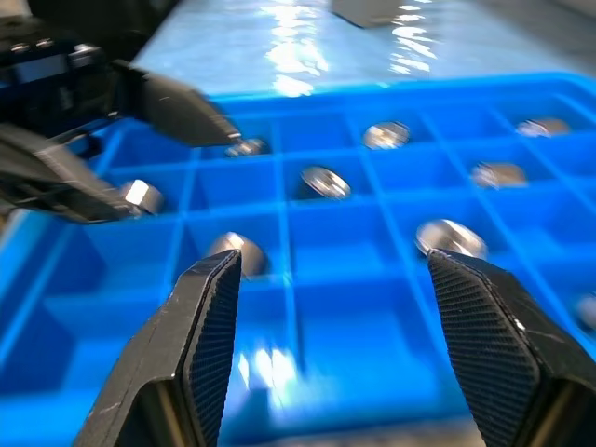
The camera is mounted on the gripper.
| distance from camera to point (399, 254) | 0.177 m. |
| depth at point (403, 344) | 0.163 m. |
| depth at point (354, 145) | 0.256 m. |
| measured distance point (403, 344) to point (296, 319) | 0.049 m. |
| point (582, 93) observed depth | 0.261 m. |
